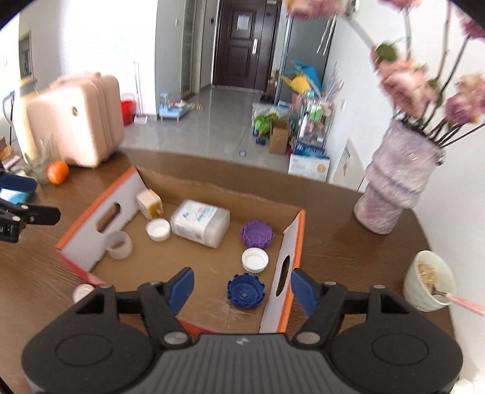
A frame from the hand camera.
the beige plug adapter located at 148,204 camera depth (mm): 368
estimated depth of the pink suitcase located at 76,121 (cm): 38
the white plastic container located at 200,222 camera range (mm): 345
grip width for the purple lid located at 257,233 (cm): 5
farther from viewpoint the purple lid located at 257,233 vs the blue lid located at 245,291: purple lid
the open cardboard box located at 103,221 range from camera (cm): 33
